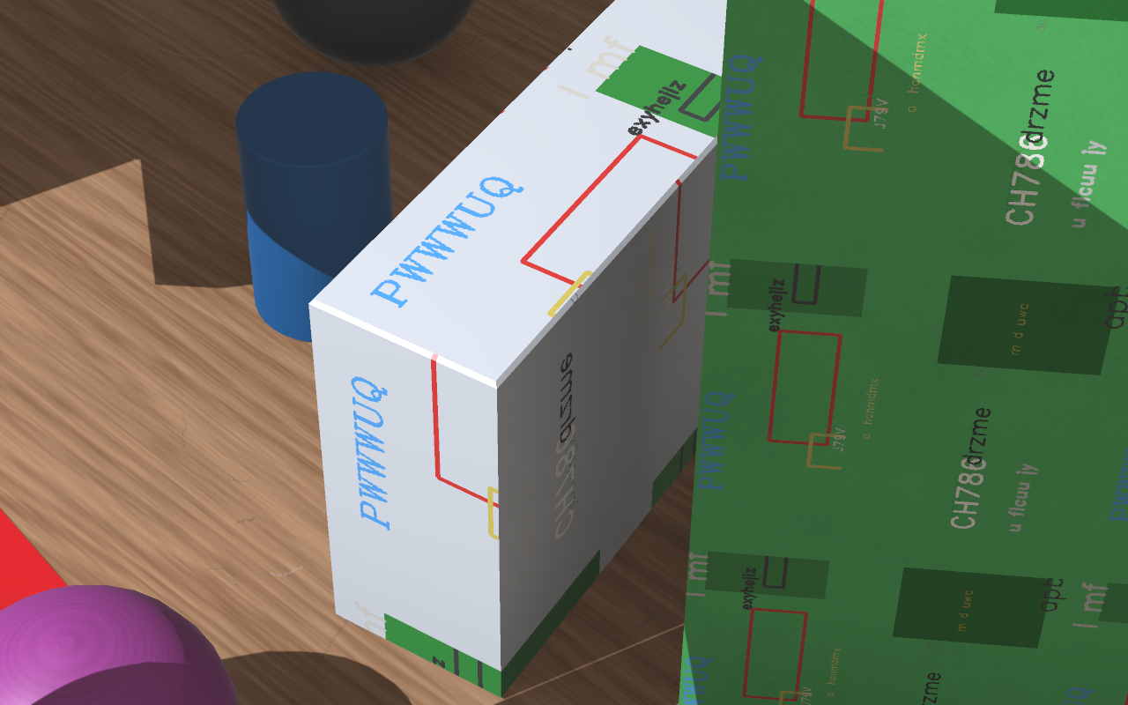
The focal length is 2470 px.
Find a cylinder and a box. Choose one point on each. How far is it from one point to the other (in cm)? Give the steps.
Cylinder: at (310, 187), depth: about 53.3 cm
Box: at (525, 349), depth: about 43.8 cm
Difference in the image plane: about 5.9 cm
Depth difference = 53.3 - 43.8 = 9.5 cm
Total distance = sqrt(difference in the image plane^2 + depth difference^2) = sqrt(5.9^2 + 9.5^2) = 11.2 cm
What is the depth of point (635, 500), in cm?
51.9
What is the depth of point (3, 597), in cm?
51.2
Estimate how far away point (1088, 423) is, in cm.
41.9
